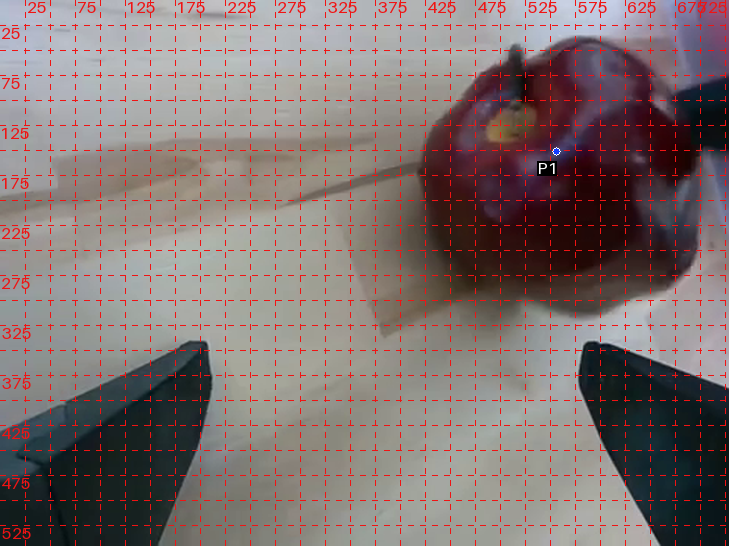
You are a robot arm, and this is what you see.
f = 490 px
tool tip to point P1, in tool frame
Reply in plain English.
The hand-frame displacement from the fingertips to point P1 is 3.7 cm right, 4.4 cm up and 2.2 cm forward.
